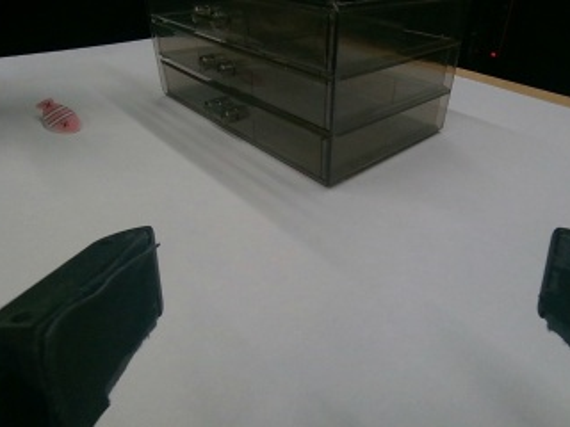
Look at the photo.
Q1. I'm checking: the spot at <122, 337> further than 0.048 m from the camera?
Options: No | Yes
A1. Yes

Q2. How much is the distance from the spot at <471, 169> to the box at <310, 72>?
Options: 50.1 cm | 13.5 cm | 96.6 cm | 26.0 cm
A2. 13.5 cm

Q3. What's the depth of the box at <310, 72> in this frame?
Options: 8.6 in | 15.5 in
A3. 8.6 in

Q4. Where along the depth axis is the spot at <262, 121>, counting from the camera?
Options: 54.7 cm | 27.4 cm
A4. 27.4 cm

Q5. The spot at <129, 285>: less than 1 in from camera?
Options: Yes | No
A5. No

